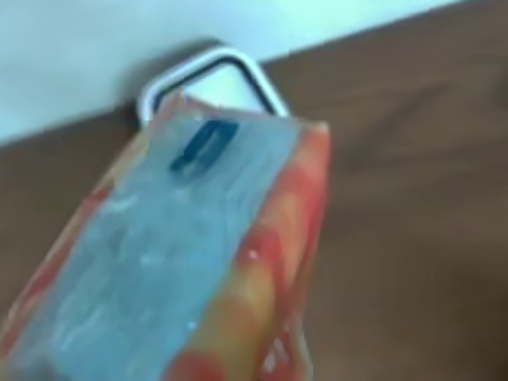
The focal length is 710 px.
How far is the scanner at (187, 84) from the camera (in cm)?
47.5
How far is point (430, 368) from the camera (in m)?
0.464
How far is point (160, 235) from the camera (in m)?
0.083
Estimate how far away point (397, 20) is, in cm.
59.0
